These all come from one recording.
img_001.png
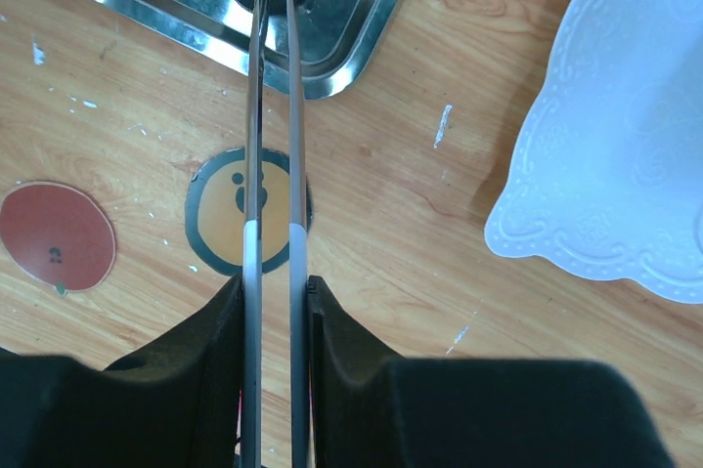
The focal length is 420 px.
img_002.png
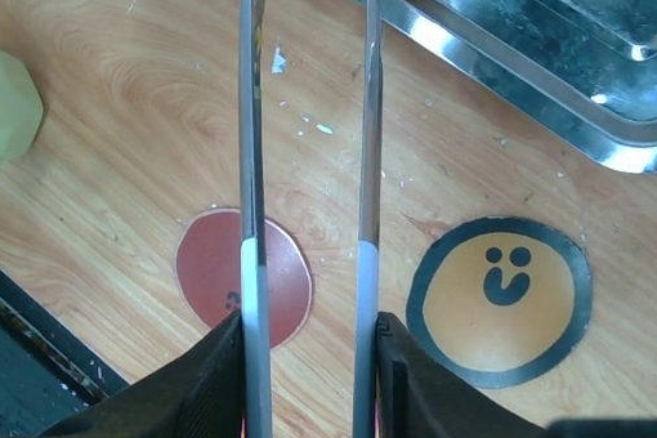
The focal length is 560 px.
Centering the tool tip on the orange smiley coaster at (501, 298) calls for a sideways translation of 3.4 inches right.
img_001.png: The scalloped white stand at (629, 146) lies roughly 9.0 inches from the fingertips.
